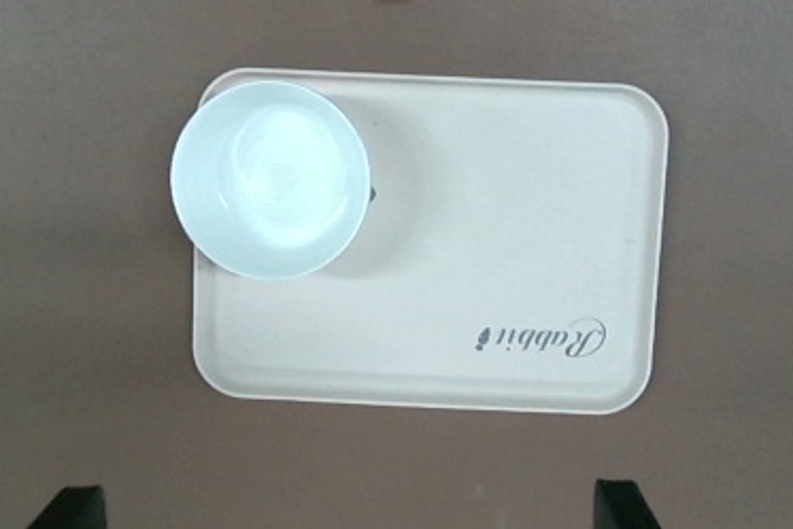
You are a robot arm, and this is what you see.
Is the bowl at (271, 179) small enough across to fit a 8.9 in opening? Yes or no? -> Yes.
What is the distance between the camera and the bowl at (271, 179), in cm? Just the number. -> 53.1
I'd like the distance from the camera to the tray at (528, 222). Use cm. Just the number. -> 54.6
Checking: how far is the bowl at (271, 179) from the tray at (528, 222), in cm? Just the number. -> 17.1
